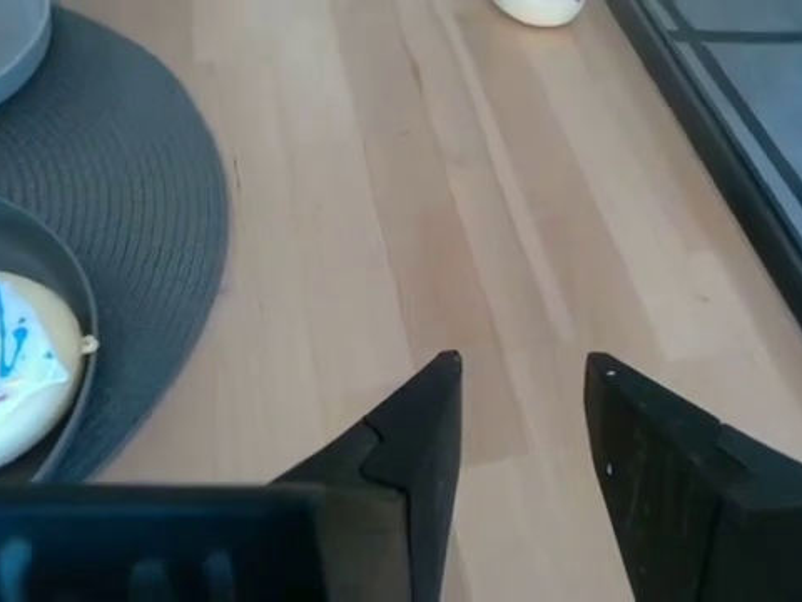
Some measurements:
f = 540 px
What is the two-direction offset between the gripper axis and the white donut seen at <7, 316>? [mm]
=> left by 188 millimeters, down by 21 millimeters
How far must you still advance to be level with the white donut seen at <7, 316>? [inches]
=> 3.6 inches
